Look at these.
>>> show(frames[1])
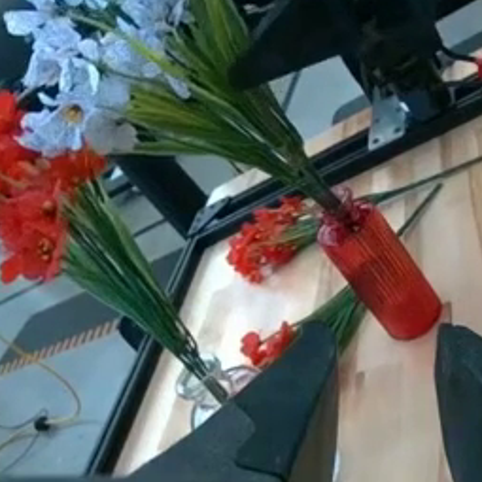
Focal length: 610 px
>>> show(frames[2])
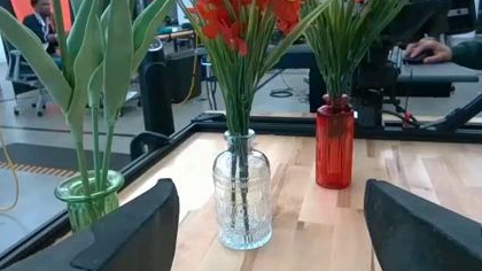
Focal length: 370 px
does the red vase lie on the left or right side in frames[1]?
right
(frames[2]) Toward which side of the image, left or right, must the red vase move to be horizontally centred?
left
